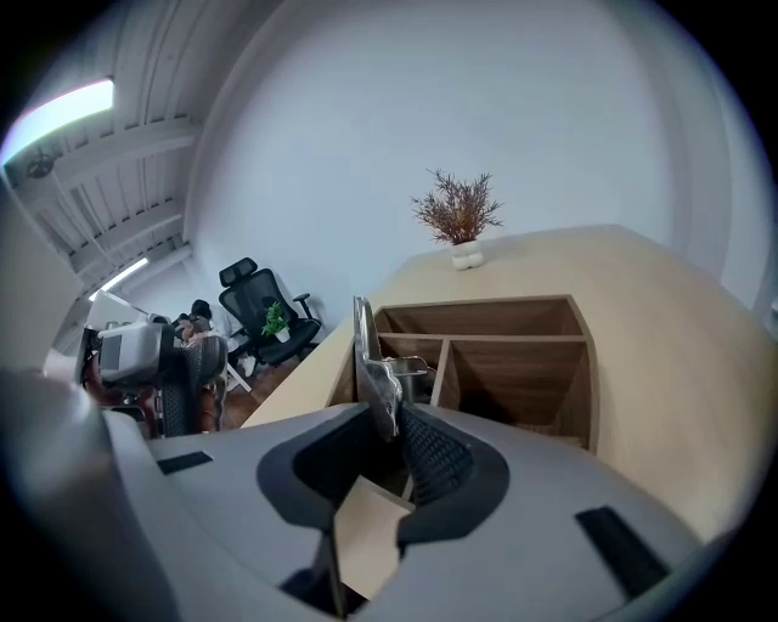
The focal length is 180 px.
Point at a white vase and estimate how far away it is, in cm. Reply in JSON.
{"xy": [466, 255], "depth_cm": 48.8}
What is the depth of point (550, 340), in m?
0.092
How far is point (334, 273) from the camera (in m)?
1.223
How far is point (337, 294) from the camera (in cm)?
132.8
